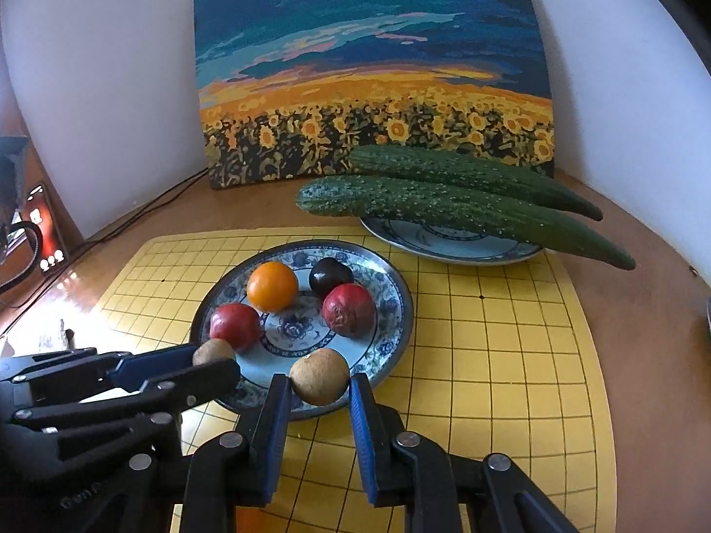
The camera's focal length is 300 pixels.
[request] What distance separates the sunflower painting at (311, 67) from the camera in inches?
[reply] 11.9 inches
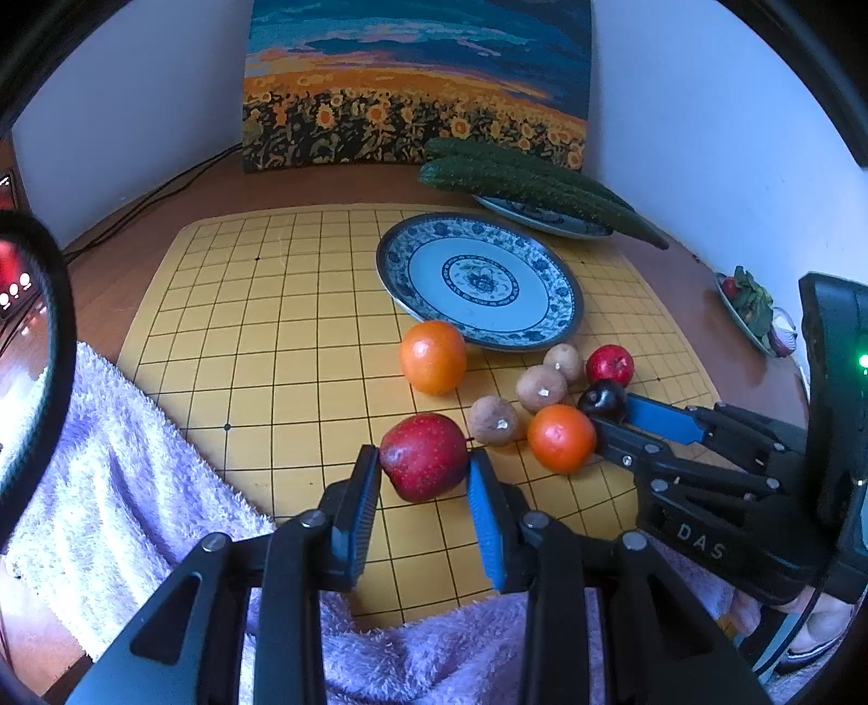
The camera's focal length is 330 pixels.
[request] What distance separates the red apple at (423, 454) from the camera in inches?
[reply] 4.2 inches
